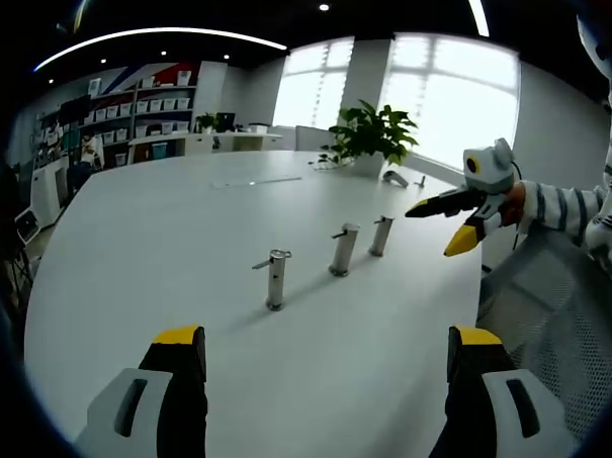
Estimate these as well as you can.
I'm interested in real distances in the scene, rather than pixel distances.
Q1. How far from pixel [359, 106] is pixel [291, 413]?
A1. ~3.16m

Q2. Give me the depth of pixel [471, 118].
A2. 1.62m from the camera.

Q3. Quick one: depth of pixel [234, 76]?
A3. Looks like 4.34m.

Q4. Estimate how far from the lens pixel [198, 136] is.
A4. The depth is 2.41m.

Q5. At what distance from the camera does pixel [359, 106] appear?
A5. 2.58m from the camera.

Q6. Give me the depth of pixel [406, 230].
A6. Depth: 0.43m.

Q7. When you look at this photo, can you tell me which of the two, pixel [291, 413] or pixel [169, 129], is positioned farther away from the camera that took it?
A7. Pixel [169, 129] is further away.

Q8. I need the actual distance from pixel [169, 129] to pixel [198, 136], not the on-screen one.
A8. 2.32m

